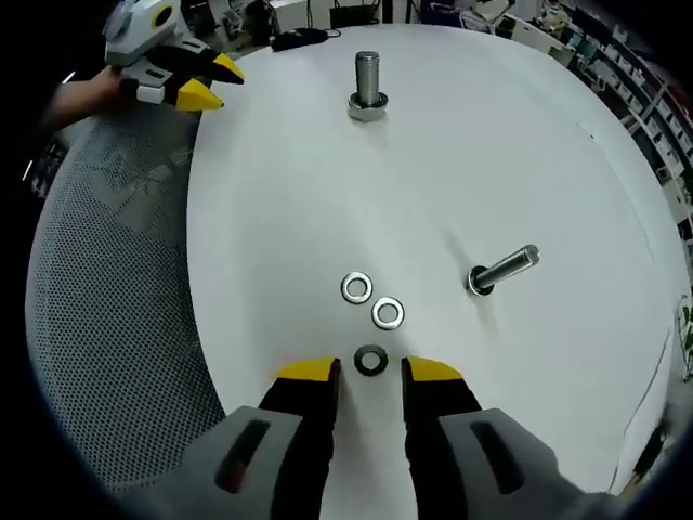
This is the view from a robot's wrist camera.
- How distant is the table @ (x=271, y=195) from the dark washer @ (x=371, y=360)?
- Estimated: 13.9 centimetres.
- From this vantage point, how far off is the table @ (x=271, y=195)?
- It's roughly 16.4 centimetres from the lens.
- Order the dark washer @ (x=371, y=360) and the surface at (x=225, y=217) by distance to the camera: which is closest?
- The dark washer @ (x=371, y=360) is closer.
- Quick one: depth of the surface at (x=487, y=130)?
- The depth is 18.3 centimetres.
- So how far away from us is the bare upright stud @ (x=367, y=81) in this picture?
- 14.8 centimetres, roughly.
